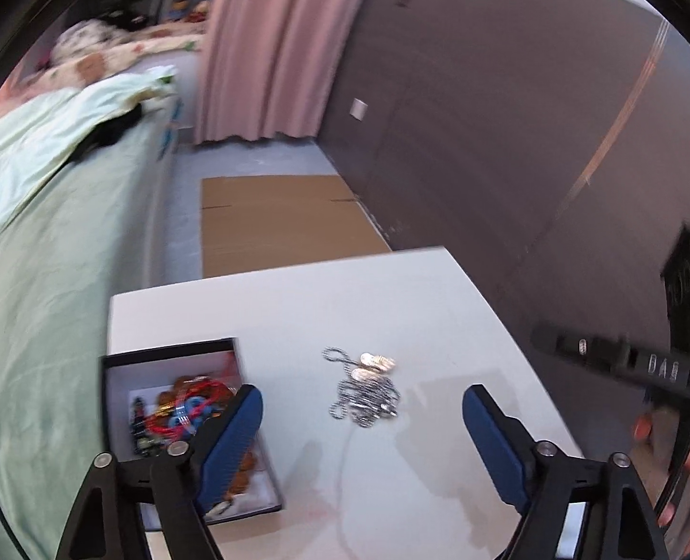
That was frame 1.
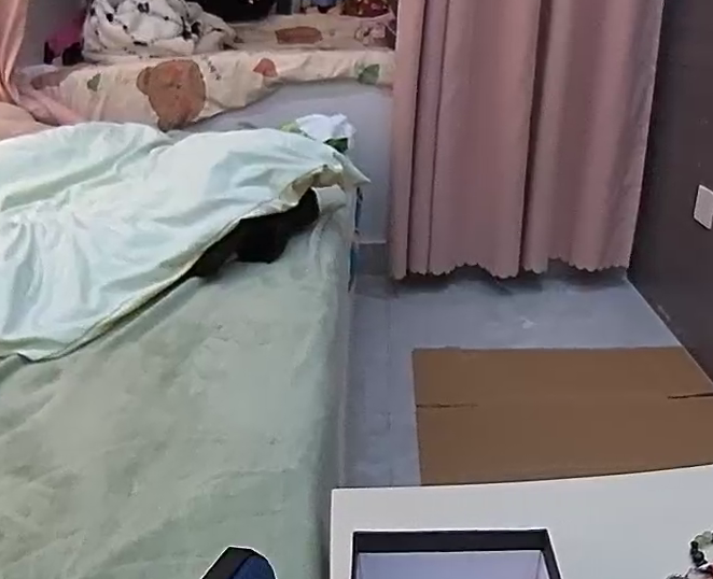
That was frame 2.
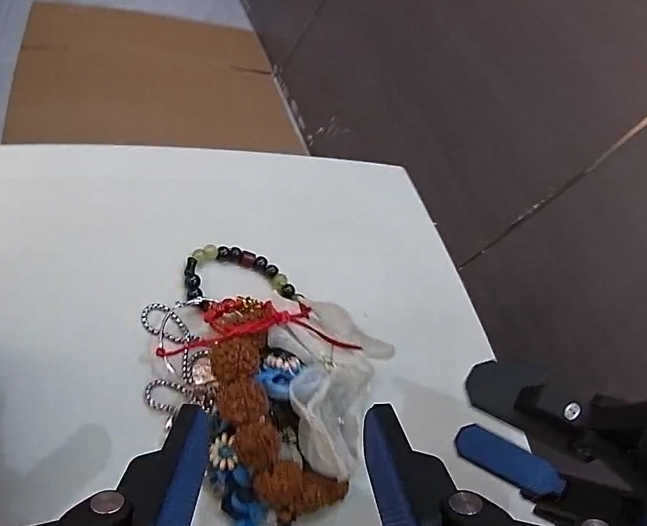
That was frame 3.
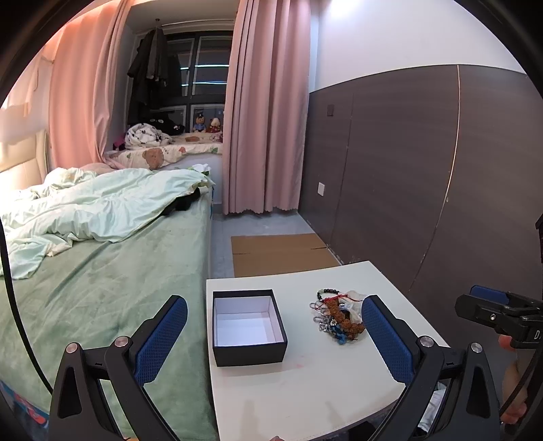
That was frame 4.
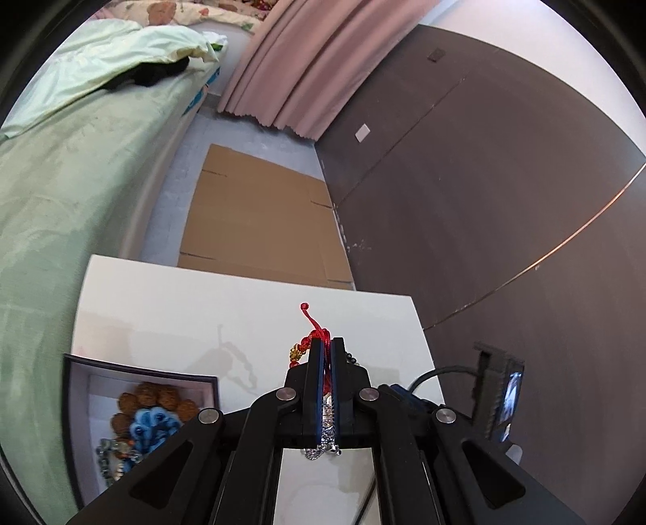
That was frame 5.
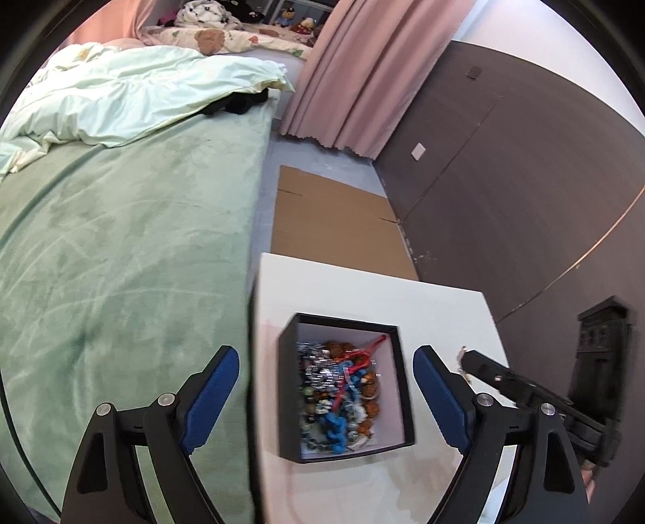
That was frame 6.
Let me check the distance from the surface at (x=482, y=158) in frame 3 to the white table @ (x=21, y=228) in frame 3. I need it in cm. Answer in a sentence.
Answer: That's roughly 69.0 cm.
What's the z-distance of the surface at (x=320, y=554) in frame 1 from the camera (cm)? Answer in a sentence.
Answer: It's roughly 14.3 cm from the lens.
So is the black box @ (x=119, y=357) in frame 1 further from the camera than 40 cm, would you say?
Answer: No.
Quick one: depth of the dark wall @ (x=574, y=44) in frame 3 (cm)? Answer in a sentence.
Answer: Its depth is about 56.3 cm.
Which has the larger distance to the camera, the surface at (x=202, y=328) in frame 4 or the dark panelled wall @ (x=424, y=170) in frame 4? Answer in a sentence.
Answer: The dark panelled wall @ (x=424, y=170) in frame 4 is further away.
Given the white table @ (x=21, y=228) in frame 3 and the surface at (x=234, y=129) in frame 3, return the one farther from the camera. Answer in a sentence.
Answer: The surface at (x=234, y=129) in frame 3 is further away.
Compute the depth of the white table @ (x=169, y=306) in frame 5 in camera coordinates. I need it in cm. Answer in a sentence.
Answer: It's about 19.0 cm away.
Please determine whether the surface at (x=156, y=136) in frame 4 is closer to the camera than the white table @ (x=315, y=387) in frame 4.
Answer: No.
